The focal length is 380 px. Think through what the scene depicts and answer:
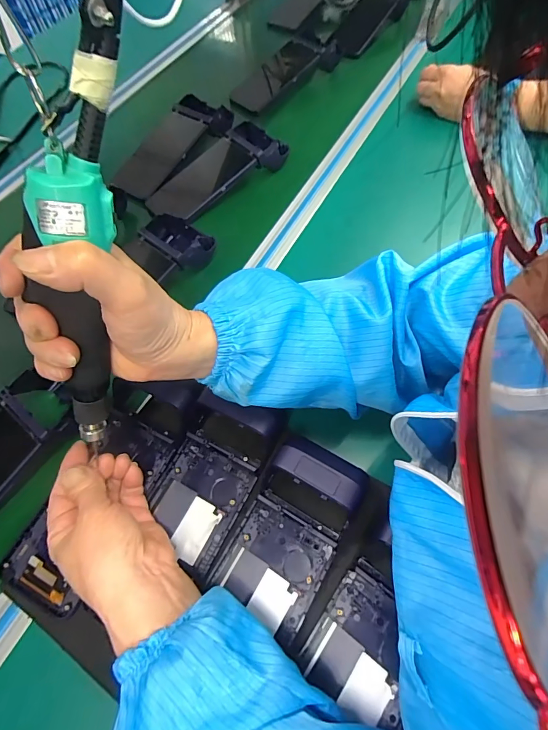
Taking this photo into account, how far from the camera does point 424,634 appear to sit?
20.6 centimetres

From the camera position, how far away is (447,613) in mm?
199

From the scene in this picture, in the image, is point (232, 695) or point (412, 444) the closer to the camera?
point (232, 695)

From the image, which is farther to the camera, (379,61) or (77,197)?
(379,61)

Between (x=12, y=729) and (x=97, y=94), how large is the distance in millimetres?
460

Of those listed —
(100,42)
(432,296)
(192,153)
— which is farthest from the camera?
(192,153)

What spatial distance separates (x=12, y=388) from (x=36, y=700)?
0.275 meters

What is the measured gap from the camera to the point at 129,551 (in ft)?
0.863

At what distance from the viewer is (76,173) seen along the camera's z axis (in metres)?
0.193

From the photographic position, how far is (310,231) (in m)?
0.536

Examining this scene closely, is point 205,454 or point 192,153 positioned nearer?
point 205,454

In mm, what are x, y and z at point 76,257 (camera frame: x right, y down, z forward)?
(-99, -54, 191)

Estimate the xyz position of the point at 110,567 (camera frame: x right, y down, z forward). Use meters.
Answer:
(-0.109, 0.135, 0.254)

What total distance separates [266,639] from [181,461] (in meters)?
0.169

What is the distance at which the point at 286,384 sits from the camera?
0.293 metres

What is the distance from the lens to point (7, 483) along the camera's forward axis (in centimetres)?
35.7

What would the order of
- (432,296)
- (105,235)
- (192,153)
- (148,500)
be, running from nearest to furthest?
(105,235), (432,296), (148,500), (192,153)

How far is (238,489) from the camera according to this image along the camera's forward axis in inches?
13.74

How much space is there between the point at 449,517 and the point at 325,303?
0.588 feet

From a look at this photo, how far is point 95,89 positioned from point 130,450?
0.294 metres

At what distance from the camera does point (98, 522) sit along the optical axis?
272mm

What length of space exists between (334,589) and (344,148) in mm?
607

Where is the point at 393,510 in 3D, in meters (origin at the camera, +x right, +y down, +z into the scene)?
(0.075, 0.092, 0.242)
